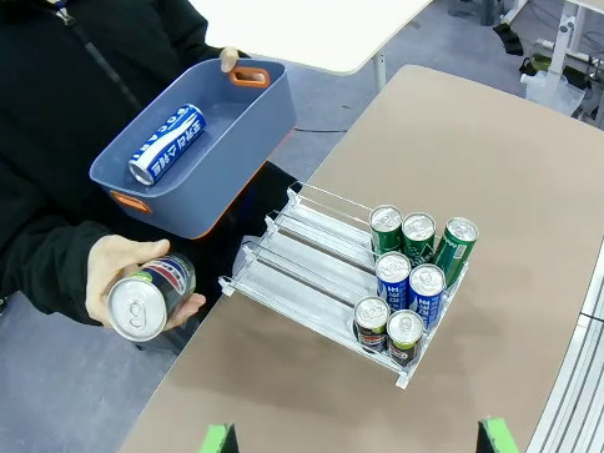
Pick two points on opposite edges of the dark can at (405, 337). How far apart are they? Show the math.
Actual size ~ 4.5 cm
Edge pixels: (388, 337), (421, 337)
Size in the image = 421 - 388 = 33 px
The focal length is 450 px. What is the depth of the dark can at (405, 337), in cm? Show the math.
Distance = focal length * actual size / size in the image = 450 * 4.5 / 33 = 61.4 cm
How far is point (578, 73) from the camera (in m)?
2.286
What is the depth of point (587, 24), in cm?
257.7
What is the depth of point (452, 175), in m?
0.891
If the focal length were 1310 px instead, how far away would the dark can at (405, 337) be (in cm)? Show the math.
Distance = focal length * actual size / size in the image = 1310 * 4.5 / 33 = 178.6 cm
